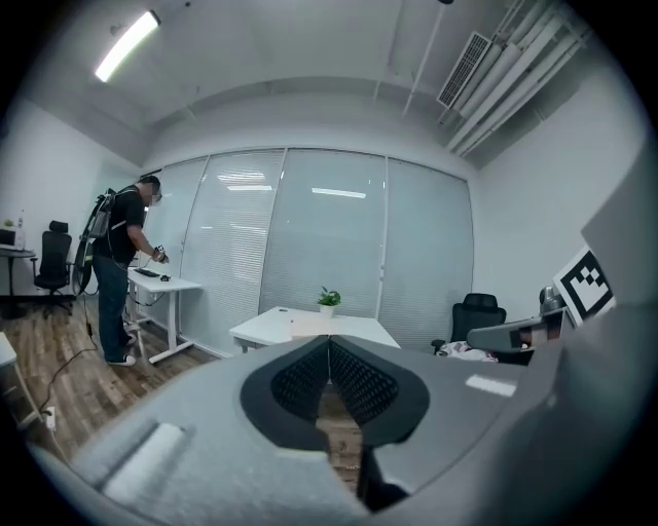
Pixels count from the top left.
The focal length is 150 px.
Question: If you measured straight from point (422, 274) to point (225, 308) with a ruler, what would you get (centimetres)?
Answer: 199.0 centimetres

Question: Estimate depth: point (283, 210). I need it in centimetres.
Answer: 145.3 centimetres

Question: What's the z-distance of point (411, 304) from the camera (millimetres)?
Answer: 1330 millimetres

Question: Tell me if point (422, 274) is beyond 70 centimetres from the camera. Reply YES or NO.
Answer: YES

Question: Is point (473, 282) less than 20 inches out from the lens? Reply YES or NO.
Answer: NO

